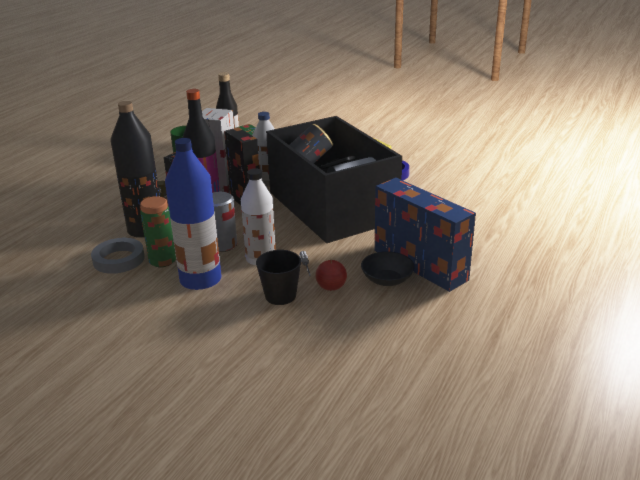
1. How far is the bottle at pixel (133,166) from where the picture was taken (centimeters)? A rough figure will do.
157 cm
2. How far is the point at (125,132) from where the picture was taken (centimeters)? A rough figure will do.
154 cm
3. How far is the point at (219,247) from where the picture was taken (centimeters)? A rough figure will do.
159 cm
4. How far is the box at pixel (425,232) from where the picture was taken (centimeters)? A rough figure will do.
144 cm
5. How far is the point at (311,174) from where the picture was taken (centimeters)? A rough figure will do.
159 cm
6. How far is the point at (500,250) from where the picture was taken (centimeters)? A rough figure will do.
158 cm
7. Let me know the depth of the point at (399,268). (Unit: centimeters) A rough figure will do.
151 cm
